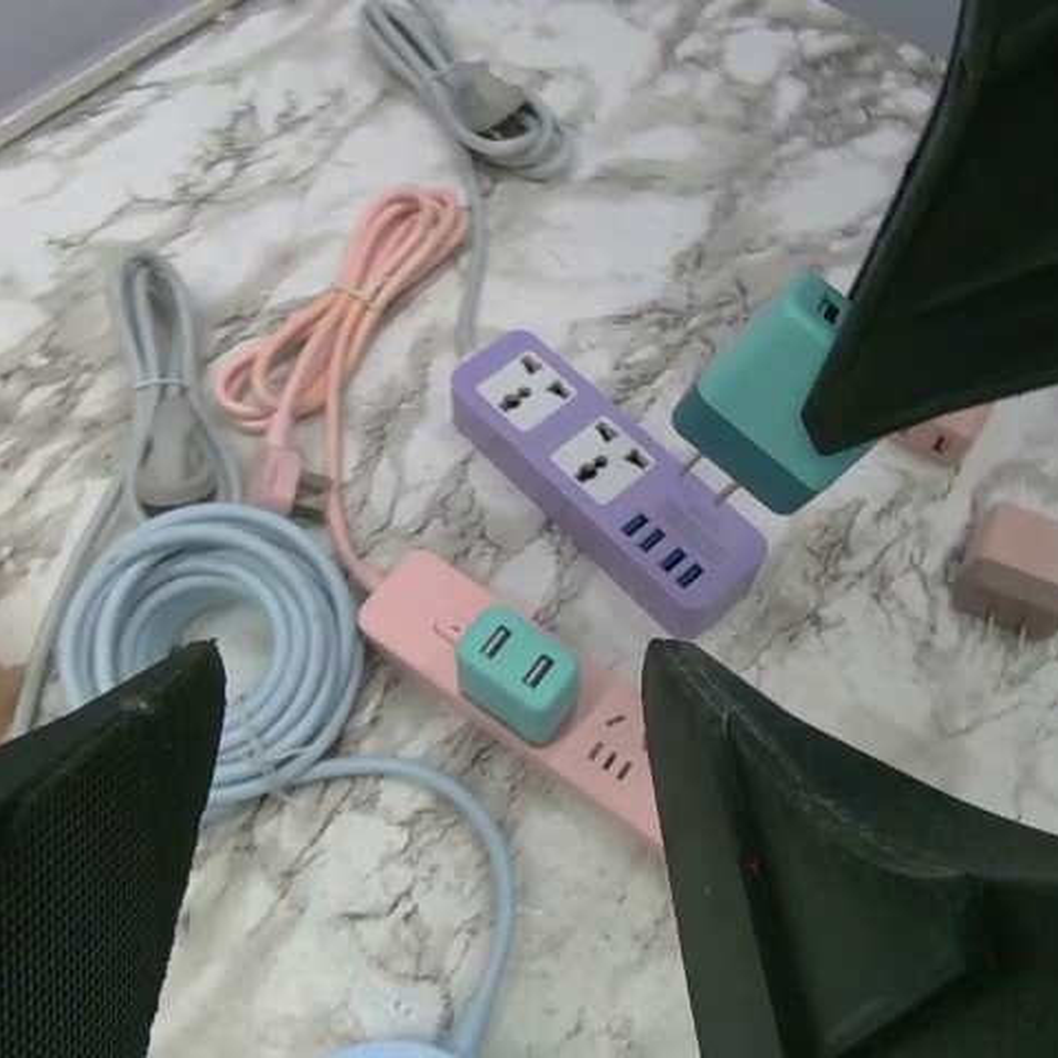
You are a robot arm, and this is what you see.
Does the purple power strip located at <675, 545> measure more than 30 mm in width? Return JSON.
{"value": true}
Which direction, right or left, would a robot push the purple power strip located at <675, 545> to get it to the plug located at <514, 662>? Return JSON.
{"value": "left"}
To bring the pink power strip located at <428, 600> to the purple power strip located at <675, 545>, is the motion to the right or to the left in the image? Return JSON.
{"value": "right"}
